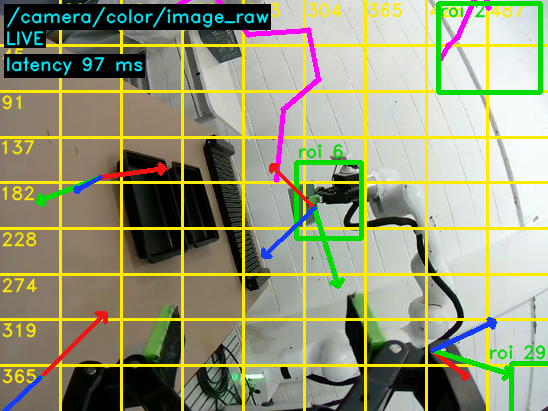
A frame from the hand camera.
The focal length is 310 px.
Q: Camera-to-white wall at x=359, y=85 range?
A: Depth: 2.03 meters.
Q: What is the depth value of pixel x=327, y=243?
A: Maybe 2.03 meters.
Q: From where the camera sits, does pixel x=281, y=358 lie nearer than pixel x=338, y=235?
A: yes
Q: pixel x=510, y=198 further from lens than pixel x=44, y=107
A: yes
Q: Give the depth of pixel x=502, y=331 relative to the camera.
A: Roughly 1.69 meters.
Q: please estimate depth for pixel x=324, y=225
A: Approximately 2.04 meters.
